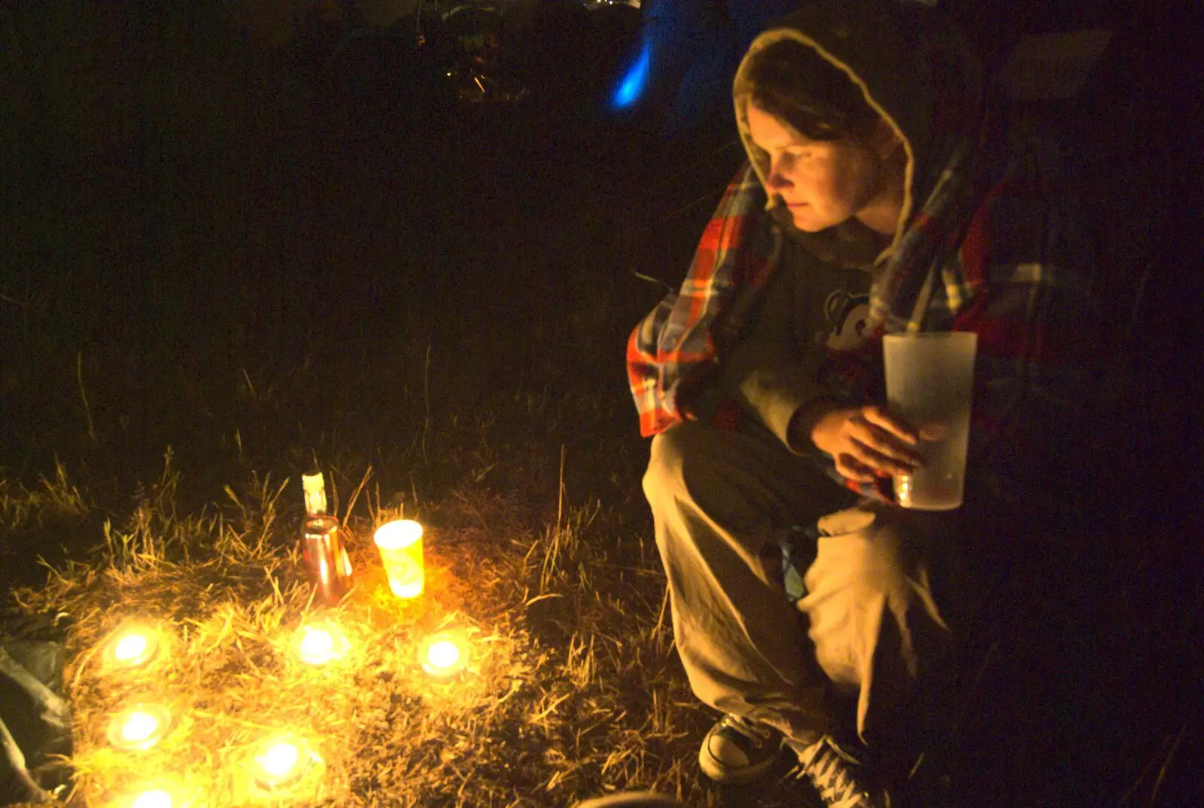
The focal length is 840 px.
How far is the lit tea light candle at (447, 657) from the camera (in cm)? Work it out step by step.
Edges: (418, 654), (470, 654)
True span ~ 14.0 cm
Apparent span = 470 - 418 = 52 px
Distance from the camera = focal length * true span / apparent span = 840 * 14.0 / 52 = 226.2 cm
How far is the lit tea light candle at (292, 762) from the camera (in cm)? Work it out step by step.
Edges: (252, 763), (323, 763)
True span ~ 16.6 cm
Apparent span = 323 - 252 = 71 px
Distance from the camera = focal length * true span / apparent span = 840 * 16.6 / 71 = 196.4 cm
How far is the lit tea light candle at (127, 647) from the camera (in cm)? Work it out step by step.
Edges: (104, 647), (158, 647)
True span ~ 14.8 cm
Apparent span = 158 - 104 = 54 px
Distance from the camera = focal length * true span / apparent span = 840 * 14.8 / 54 = 230.2 cm
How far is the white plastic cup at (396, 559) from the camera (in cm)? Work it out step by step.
Edges: (397, 519), (401, 599)
True span ~ 23.4 cm
Apparent span = sqrt((401 - 397)**2 + (599 - 519)**2) = 80 px
Distance from the camera = focal length * true span / apparent span = 840 * 23.4 / 80 = 245.7 cm
